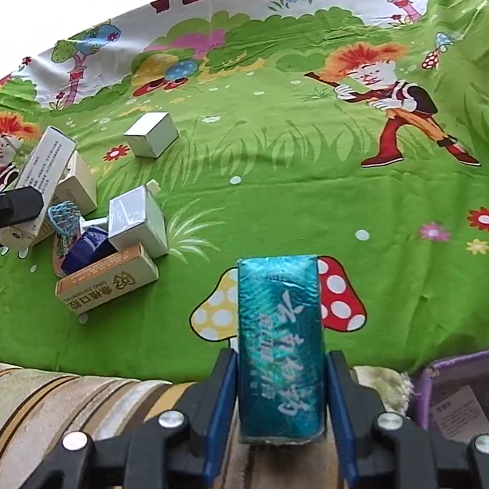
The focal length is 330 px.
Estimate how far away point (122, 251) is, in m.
0.220
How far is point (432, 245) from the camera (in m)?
0.219
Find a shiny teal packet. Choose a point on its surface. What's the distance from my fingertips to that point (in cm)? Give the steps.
Where the fingertips would meet: pixel (286, 362), depth ~ 12.9 cm
Shiny teal packet: pixel (280, 351), depth ~ 11.1 cm
Forward = object depth - fingertip depth = 11.1 - 12.9 = -1.8 cm
Right of the fingertips ~ -0.2 cm
Down from the fingertips ~ -0.9 cm
Straight-line distance = sqrt(forward**2 + right**2 + down**2) = sqrt((-1.8)**2 + (-0.2)**2 + (-0.9)**2) = 2.0 cm
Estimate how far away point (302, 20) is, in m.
0.416
